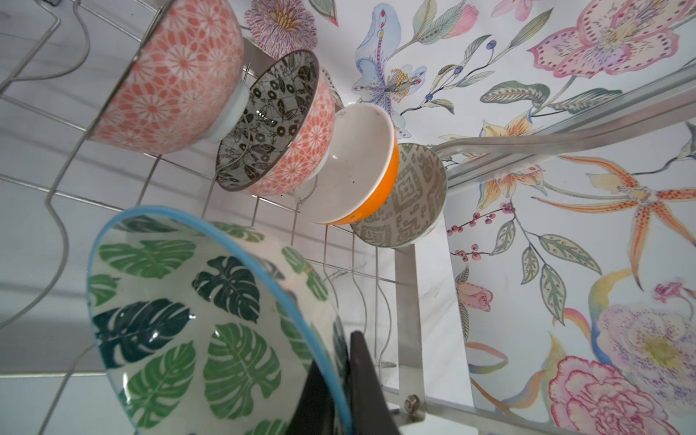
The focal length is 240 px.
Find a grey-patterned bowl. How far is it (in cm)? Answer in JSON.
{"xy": [404, 219], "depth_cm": 30.1}
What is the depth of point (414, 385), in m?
0.24
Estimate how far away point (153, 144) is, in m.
0.14
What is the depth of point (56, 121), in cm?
17.1
